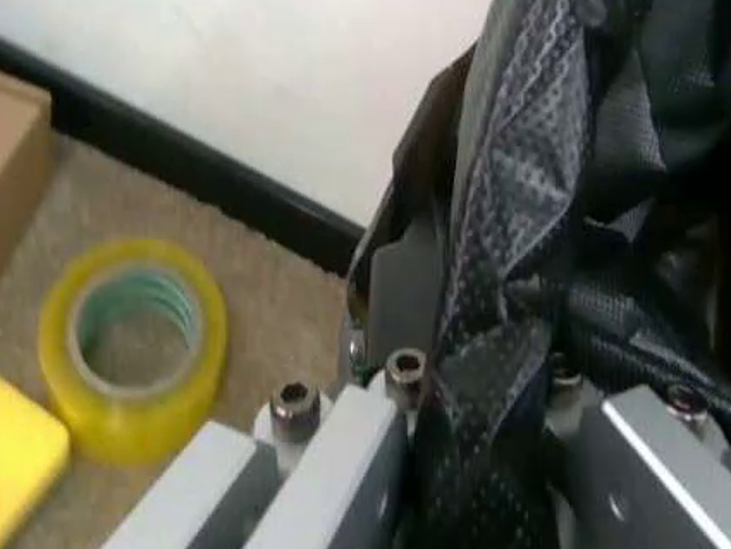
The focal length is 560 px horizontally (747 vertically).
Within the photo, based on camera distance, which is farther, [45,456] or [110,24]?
[110,24]

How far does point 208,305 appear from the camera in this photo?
42.7 centimetres

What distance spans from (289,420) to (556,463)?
45 millimetres

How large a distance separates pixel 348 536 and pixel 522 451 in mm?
28

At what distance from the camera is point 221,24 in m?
0.409

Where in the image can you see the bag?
[663,109]

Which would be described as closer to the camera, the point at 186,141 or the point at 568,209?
the point at 568,209

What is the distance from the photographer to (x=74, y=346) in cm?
38.5

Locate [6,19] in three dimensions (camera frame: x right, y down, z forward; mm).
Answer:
(-289, -154, 455)

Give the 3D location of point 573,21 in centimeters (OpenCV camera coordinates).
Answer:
(3.0, -2.8, 7.8)

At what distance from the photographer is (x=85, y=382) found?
0.376 metres

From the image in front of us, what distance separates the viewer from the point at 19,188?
436 mm

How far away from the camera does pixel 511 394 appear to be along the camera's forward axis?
8.2 cm

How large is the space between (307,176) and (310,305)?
0.086m

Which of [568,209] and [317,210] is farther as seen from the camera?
[317,210]

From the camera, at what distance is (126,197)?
493 mm

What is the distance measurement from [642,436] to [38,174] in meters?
0.493

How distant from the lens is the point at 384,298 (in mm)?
118
